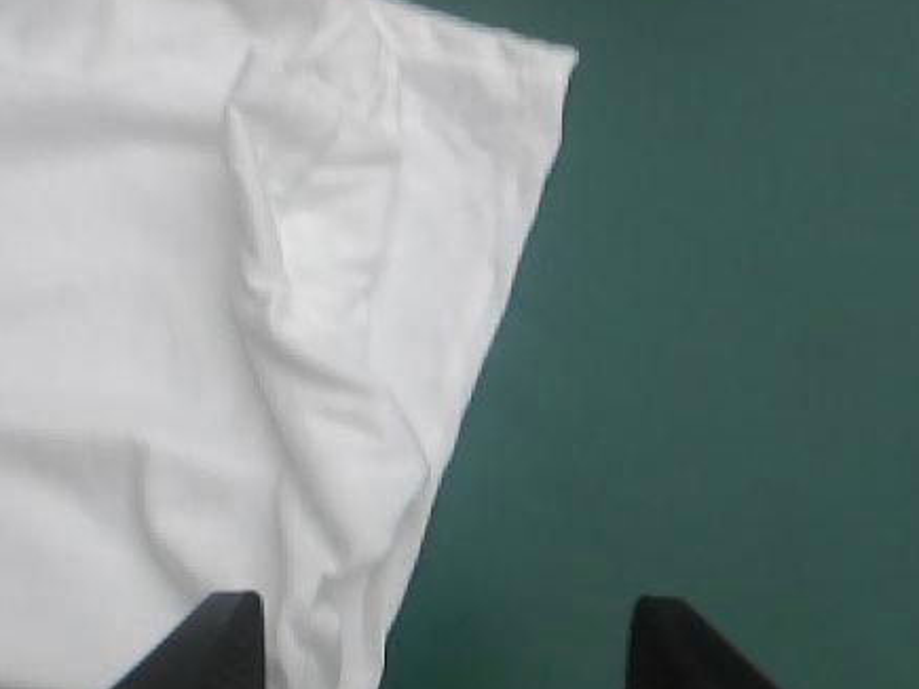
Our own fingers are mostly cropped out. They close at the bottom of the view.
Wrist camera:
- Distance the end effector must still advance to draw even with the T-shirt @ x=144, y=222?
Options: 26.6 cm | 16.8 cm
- 26.6 cm
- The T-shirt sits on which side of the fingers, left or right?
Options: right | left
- left
